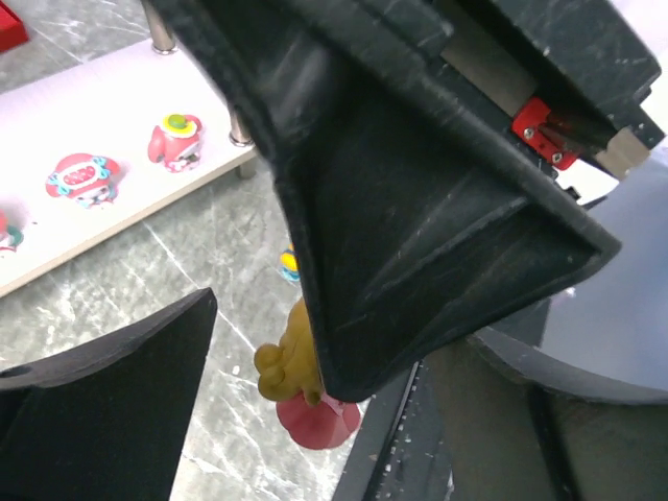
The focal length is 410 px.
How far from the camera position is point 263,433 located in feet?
1.268

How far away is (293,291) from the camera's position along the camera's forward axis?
17.64 inches

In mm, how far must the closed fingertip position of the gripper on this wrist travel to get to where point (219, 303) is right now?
305

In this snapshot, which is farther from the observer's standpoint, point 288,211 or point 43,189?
point 43,189

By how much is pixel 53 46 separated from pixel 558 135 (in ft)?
2.188

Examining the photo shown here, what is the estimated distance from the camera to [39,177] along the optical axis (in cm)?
38.7

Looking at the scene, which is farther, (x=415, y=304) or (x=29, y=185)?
(x=29, y=185)

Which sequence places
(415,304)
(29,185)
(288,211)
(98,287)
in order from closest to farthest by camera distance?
(288,211), (415,304), (29,185), (98,287)

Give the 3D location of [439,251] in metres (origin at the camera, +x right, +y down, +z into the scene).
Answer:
(0.021, 0.000, 0.082)

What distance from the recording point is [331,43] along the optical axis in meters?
0.052

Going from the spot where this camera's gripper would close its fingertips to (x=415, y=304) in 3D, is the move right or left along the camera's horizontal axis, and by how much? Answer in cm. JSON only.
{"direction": "right", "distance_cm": 2.5}

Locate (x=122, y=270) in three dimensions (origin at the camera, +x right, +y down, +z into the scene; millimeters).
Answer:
(-222, 19, 429)

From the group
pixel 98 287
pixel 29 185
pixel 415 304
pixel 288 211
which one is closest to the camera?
pixel 288 211

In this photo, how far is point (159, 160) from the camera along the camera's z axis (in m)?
0.377

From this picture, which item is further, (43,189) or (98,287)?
(98,287)

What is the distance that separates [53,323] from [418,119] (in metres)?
0.447

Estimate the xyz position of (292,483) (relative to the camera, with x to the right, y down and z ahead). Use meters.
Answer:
(-0.037, 0.212, 0.373)

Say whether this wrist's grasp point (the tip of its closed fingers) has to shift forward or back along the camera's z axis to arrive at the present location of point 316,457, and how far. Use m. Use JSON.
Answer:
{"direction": "forward", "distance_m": 0.236}

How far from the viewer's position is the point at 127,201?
0.391 metres

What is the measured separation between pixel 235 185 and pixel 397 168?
0.441m

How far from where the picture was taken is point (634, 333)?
487 mm

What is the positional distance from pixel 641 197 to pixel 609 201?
5.7cm

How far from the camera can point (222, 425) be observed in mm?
384

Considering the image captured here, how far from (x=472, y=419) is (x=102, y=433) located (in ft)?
0.262

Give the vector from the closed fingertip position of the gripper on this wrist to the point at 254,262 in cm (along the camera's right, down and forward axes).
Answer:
(-8.1, -0.7, 30.6)

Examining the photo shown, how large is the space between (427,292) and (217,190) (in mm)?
432

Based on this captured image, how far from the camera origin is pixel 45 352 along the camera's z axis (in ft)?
1.266
